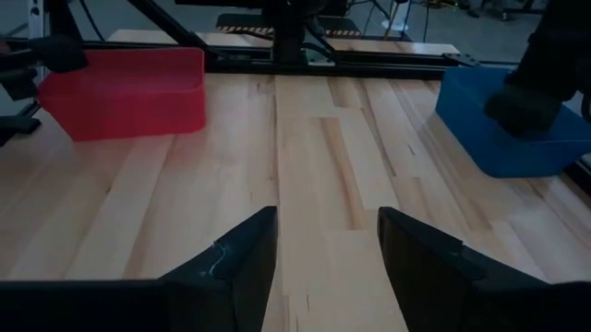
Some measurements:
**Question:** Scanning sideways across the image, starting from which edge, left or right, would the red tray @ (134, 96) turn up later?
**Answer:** right

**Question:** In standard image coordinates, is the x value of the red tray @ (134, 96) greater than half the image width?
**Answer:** no

